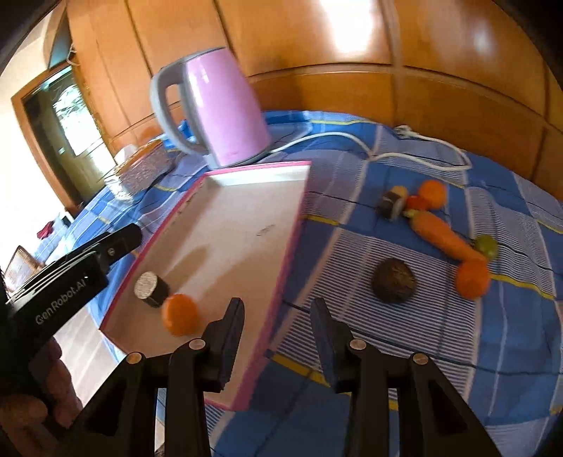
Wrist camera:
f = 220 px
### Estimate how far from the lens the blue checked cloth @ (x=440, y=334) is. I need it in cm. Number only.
13.3

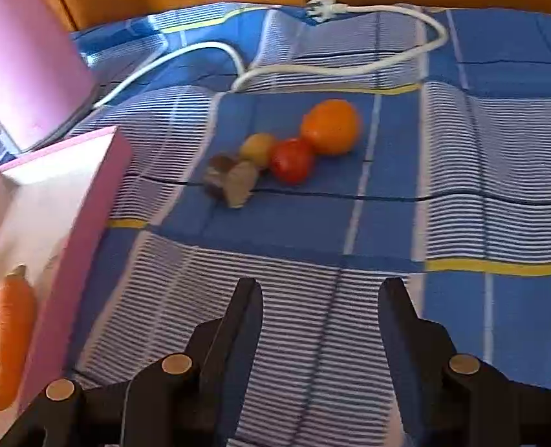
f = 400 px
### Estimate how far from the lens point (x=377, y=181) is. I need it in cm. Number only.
24.5

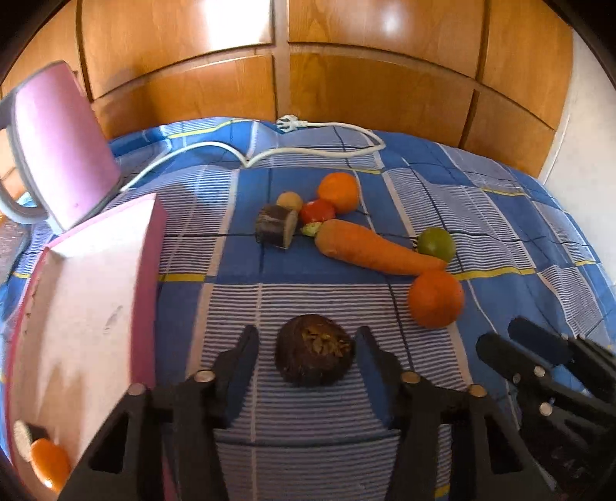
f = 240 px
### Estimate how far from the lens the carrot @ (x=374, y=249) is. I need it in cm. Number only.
16.4

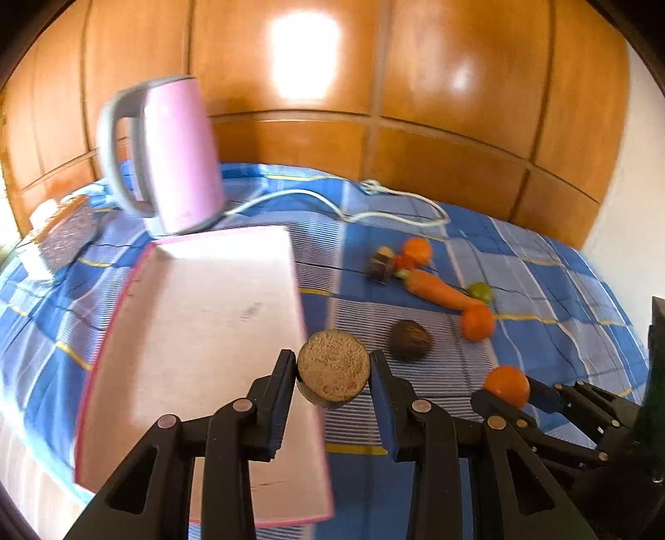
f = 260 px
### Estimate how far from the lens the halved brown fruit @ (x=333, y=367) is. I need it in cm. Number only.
10.8

